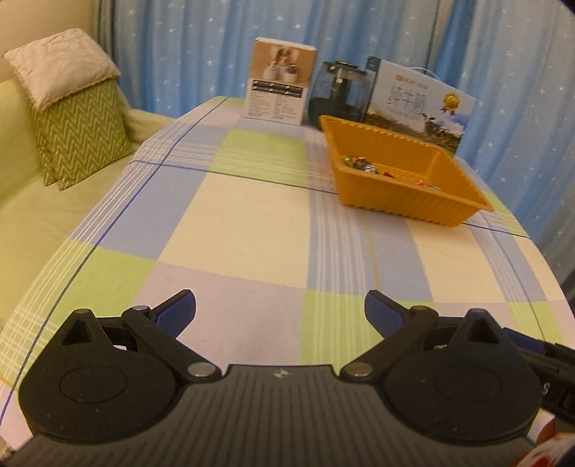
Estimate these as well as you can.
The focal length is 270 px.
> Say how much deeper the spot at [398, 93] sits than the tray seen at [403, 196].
0.182 metres more distance.
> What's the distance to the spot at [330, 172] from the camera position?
It's roughly 0.431 metres from the lens.
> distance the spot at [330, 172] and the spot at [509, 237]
Approximately 0.397 metres.
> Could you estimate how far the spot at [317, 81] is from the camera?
Roughly 0.531 metres.
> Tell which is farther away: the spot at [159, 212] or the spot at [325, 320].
The spot at [159, 212].
